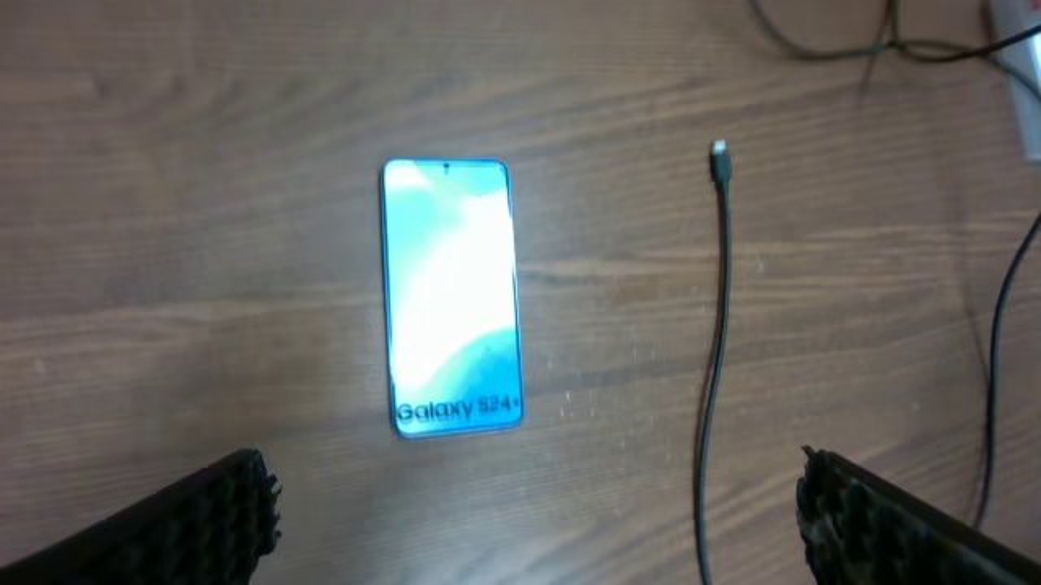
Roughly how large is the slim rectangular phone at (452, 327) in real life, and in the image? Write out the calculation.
Physical size ~ 15.6 cm
Edges: (443, 160), (458, 431)
Size in pixels = sqrt((458 - 443)**2 + (431 - 160)**2) = 271 px
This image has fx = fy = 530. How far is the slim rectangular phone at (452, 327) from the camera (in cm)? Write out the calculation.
Distance from the camera = focal length * physical size / size in pixels = 530 * 15.6 / 271 = 30.5 cm
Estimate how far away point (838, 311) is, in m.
0.392
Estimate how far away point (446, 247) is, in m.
0.306
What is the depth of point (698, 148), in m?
0.370
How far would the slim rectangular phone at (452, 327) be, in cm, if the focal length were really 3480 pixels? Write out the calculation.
Distance from the camera = focal length * physical size / size in pixels = 3480 * 15.6 / 271 = 200.3 cm
